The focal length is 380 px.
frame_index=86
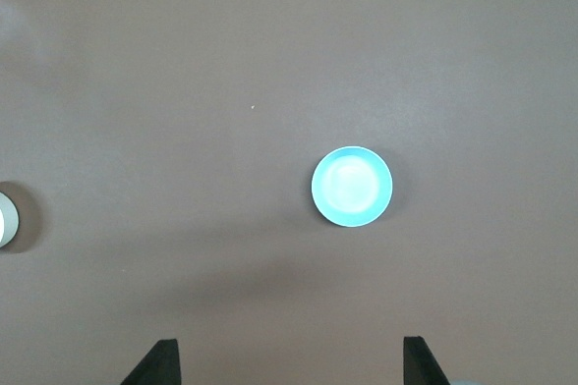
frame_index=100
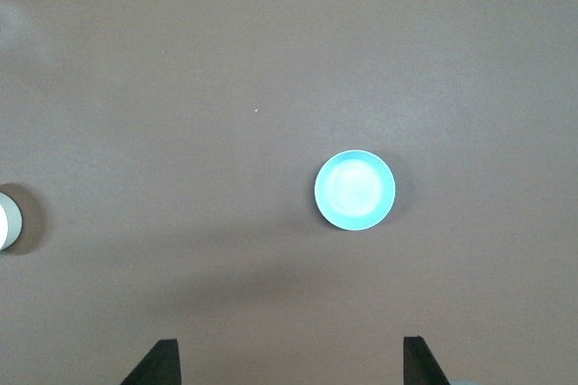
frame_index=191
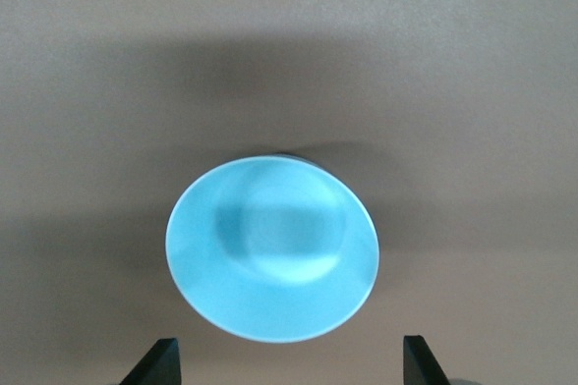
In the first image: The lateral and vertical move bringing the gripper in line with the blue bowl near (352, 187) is 7 cm right and 4 cm up.
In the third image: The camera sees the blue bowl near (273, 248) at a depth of 26 cm.
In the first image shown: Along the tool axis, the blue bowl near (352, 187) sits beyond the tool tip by 43 cm.
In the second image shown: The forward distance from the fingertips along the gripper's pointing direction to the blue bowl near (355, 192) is 44 cm.
